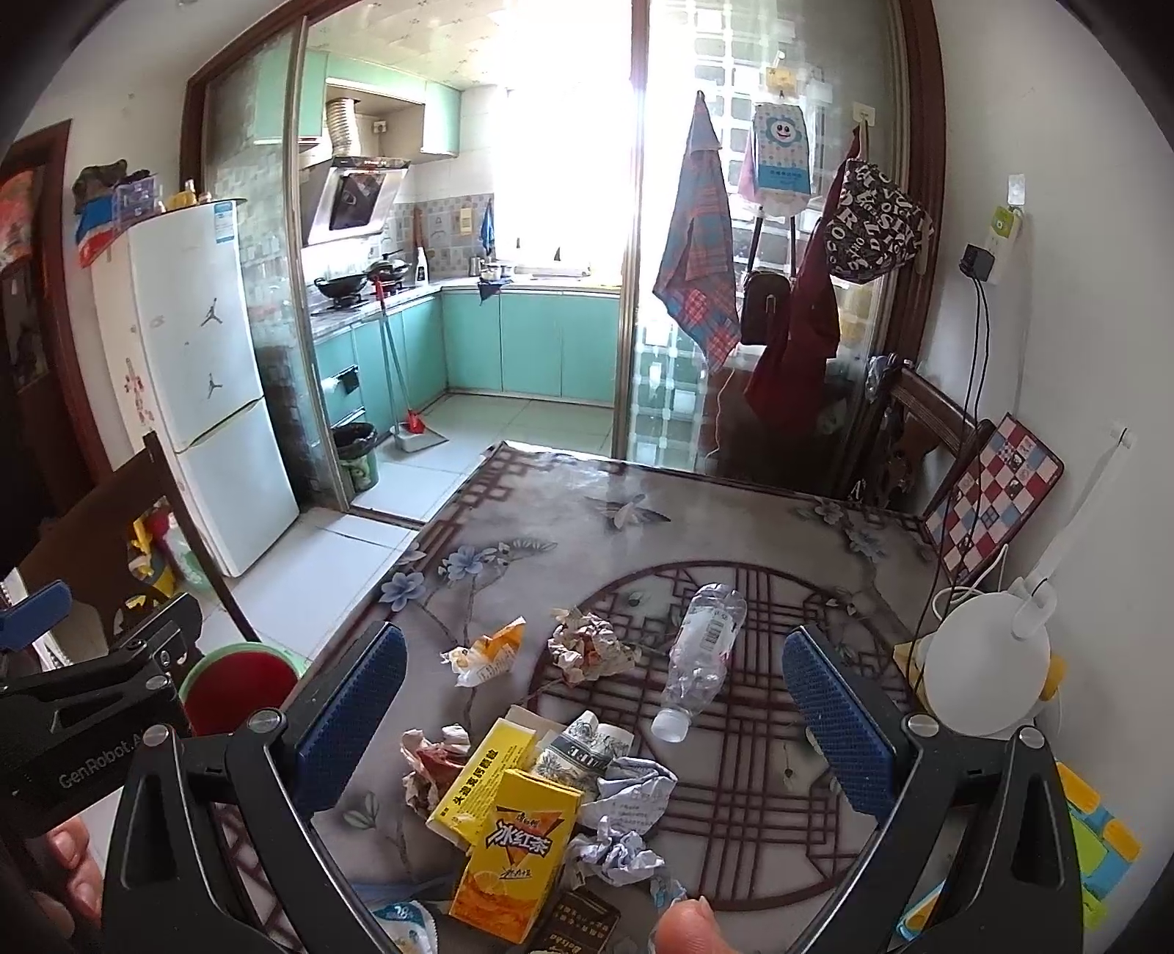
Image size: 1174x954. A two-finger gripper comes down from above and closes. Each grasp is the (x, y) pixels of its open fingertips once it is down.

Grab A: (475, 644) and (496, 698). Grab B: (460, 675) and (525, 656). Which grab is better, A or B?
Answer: A

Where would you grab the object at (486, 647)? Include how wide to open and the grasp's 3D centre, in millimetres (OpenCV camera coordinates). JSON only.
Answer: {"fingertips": [[438, 663], [495, 693]], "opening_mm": 72, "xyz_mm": [-123, 183, 416]}

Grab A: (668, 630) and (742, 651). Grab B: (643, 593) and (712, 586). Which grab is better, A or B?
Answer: A

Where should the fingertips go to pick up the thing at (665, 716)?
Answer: [[660, 654], [733, 679]]

